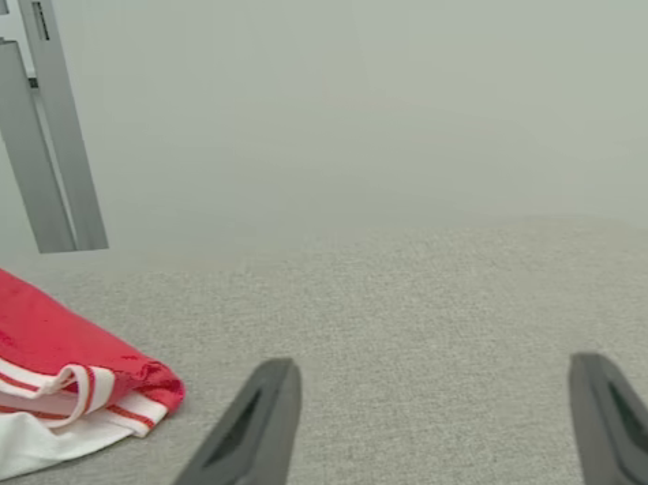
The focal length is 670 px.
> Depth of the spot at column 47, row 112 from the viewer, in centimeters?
Around 75.4 cm.
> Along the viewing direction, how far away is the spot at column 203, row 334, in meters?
0.366 m, roughly.
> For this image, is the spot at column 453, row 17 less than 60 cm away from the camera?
nope
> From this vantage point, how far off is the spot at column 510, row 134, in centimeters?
79.9 cm.
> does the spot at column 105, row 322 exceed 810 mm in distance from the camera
nope
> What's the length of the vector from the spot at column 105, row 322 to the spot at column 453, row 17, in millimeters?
About 529 mm.
